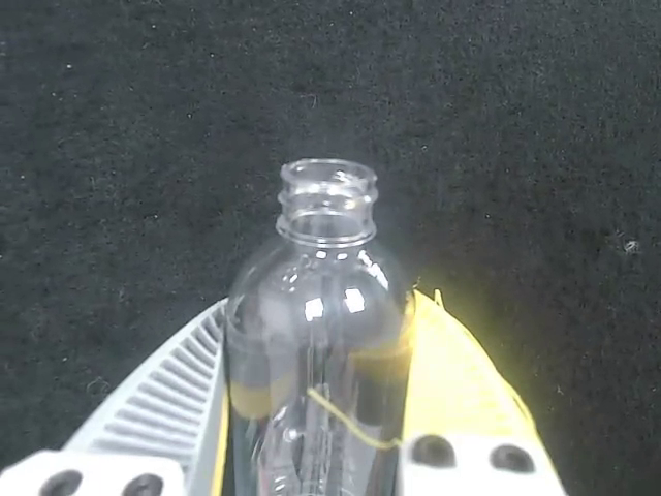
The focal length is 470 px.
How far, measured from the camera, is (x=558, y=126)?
23.7 centimetres

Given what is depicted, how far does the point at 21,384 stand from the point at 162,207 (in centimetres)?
8.5

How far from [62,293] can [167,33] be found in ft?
0.376

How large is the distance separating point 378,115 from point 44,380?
0.580 ft

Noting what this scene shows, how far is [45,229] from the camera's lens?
181mm

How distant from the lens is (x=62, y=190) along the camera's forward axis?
0.182 metres

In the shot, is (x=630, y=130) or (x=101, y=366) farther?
(x=630, y=130)

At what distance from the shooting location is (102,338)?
18.5cm

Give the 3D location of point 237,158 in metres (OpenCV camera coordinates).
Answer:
(-0.034, -0.035, 0.197)

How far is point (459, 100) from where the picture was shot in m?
0.228

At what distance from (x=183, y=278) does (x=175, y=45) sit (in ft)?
0.322

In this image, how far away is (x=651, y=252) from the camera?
23.9 centimetres

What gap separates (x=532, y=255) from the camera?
0.752ft

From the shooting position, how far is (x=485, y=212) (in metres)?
0.226

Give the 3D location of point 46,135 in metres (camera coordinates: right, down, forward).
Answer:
(-0.107, -0.042, 0.185)

